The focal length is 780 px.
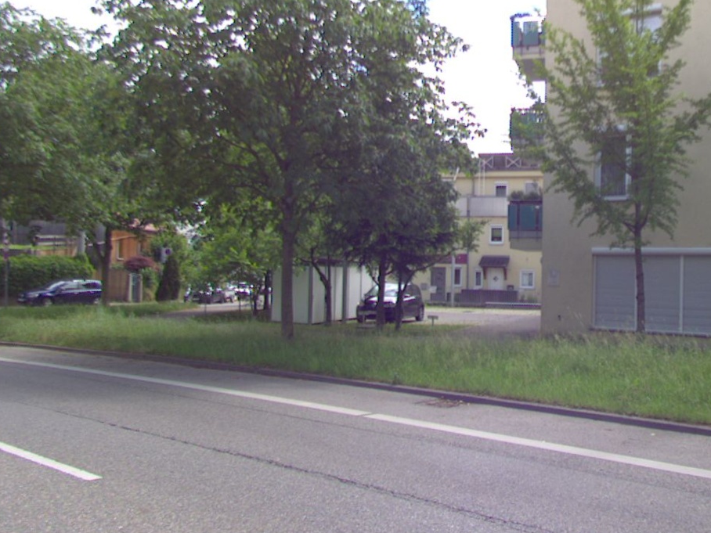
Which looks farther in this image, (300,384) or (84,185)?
(84,185)

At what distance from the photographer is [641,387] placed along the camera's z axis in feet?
30.4

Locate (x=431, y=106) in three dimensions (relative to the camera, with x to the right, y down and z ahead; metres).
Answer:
(1.31, -2.64, 13.16)

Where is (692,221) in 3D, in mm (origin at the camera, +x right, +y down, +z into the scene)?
(8052, -1046, 17682)

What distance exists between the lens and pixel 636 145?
15581mm

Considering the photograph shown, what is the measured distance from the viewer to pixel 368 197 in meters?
13.8

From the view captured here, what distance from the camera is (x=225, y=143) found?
16343 mm

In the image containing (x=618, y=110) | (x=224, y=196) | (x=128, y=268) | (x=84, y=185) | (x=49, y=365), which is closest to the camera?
(x=49, y=365)

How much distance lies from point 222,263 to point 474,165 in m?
14.2

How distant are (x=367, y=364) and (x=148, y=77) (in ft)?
17.8

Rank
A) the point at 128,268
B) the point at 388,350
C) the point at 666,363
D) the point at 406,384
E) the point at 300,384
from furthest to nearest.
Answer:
the point at 128,268 > the point at 388,350 > the point at 300,384 > the point at 406,384 > the point at 666,363

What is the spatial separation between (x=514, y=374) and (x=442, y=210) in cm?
545

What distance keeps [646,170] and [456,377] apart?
7.31m

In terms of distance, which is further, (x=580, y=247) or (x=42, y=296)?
(x=42, y=296)

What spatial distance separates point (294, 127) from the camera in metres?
15.0

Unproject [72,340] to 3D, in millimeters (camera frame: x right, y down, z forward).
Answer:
(-6051, 1568, 18321)

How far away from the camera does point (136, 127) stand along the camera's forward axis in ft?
45.7

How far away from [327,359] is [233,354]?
7.26ft

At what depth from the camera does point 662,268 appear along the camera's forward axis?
18.3 metres

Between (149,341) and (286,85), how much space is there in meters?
6.05

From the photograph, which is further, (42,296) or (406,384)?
(42,296)

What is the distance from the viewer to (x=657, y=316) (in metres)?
18.4

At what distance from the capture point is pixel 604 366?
411 inches
